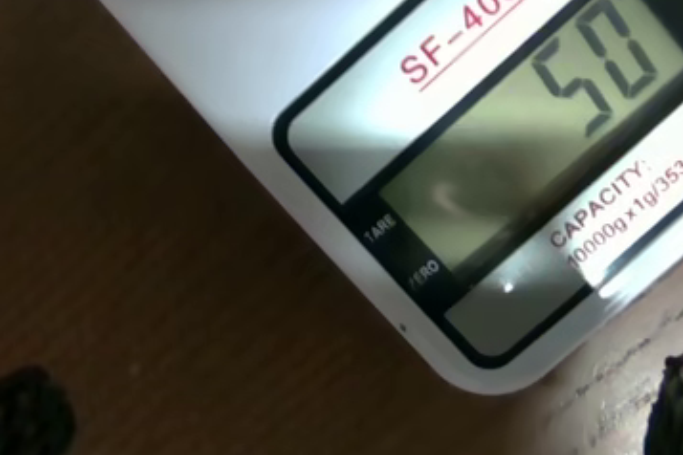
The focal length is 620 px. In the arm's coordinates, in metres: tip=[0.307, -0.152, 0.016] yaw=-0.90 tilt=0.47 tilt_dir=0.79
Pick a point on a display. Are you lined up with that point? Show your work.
Display: pixel (515, 153)
Going straight down, the gripper lands at: (367, 367)
Gap right in the picture: about 0.025 m
Gap up in the picture: about 0.041 m
Picture right, in the arm's axes = (cos(yaw), sin(yaw)) = (cos(-0.90), sin(-0.90)) = (0.622, -0.783)
Picture up, in the arm's axes = (-sin(yaw), cos(yaw)) = (0.783, 0.622)
Move = gap right * picture right + gap up * picture up = 0.025 * (0.622, -0.783) + 0.041 * (0.783, 0.622) = (0.048, 0.006) m
Target = tip + move = (0.307, -0.152) + (0.048, 0.006) = (0.355, -0.146) m
Length of the move = sqrt(0.048^2 + 0.006^2) = 0.048 m
Lined up (within 0.02 m)? 0.048 >= 0.02, so no
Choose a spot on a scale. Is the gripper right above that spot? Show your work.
Scale: pixel (515, 50)
Going straight down, the gripper lands at: (367, 367)
Gap right in the picture: about 0.024 m
Gap up in the picture: about 0.058 m
Picture right, in the arm's axes = (cos(yaw), sin(yaw)) = (cos(-0.90), sin(-0.90)) = (0.622, -0.783)
Picture up, in the arm's axes = (-sin(yaw), cos(yaw)) = (0.783, 0.622)
Move = gap right * picture right + gap up * picture up = 0.024 * (0.622, -0.783) + 0.058 * (0.783, 0.622) = (0.060, 0.017) m
Target = tip + move = (0.307, -0.152) + (0.060, 0.017) = (0.367, -0.135) m
Length of the move = sqrt(0.060^2 + 0.017^2) = 0.062 m
Lined up (within 0.02 m)? 0.062 >= 0.02, so no
